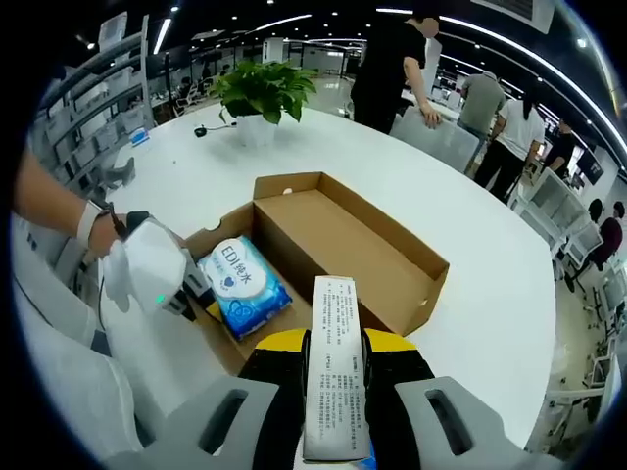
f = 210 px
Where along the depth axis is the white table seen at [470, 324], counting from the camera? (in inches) 11.6 inches
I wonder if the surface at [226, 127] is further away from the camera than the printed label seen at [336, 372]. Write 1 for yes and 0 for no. 1
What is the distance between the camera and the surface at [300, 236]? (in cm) 28.3 centimetres
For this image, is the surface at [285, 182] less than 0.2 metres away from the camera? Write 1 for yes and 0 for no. 0
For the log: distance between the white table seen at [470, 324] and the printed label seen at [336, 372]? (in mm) 355 millimetres
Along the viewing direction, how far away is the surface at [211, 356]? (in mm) 233 millimetres
